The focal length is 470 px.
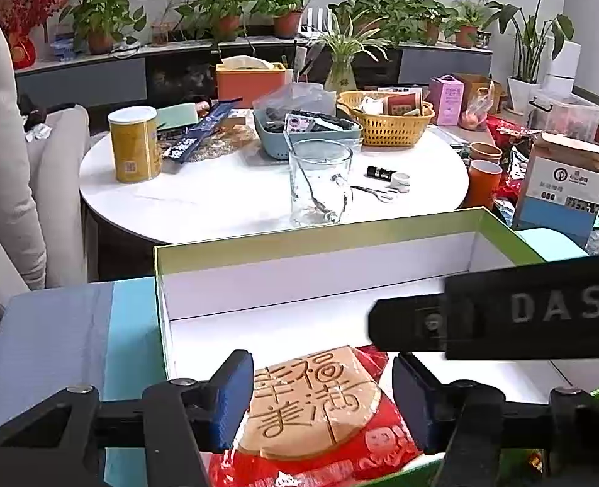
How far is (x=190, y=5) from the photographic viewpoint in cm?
206.6

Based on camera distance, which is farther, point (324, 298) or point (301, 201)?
point (301, 201)

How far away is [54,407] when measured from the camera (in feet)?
0.280

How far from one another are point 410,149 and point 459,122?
5.707ft

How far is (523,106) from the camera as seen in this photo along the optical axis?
267.3 cm

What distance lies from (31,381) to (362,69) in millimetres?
2422

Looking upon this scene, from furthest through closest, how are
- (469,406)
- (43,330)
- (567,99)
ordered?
(567,99) → (43,330) → (469,406)

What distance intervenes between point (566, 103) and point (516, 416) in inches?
113.46

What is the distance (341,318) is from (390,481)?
0.626 ft

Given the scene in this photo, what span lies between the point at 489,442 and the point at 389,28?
2645 millimetres

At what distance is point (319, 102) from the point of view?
908 mm

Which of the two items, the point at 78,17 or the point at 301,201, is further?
the point at 78,17

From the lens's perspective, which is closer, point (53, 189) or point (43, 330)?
point (43, 330)

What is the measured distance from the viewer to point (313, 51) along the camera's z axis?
1.155 m

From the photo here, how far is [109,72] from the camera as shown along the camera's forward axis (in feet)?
6.453

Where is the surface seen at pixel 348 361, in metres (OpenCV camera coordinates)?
(0.026, 0.062, 0.244)

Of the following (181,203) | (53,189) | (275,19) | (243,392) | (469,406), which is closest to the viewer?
(469,406)

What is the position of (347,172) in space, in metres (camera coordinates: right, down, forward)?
(0.063, -0.095, 0.627)

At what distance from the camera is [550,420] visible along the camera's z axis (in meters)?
0.083

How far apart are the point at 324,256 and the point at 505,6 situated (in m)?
2.926

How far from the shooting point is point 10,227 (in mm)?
448

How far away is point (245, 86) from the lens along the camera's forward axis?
112.5 centimetres

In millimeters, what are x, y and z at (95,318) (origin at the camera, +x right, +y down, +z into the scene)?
(-165, 60, 354)
